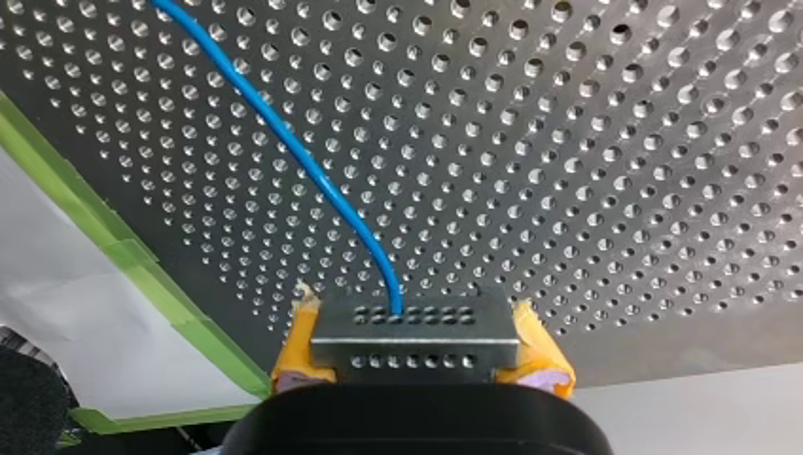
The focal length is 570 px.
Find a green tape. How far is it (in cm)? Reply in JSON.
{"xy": [52, 171], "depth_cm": 39.3}
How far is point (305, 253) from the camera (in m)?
0.398
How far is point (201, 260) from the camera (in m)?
0.426
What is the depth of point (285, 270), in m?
0.414
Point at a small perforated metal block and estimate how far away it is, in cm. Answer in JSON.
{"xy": [444, 344], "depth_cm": 10.7}
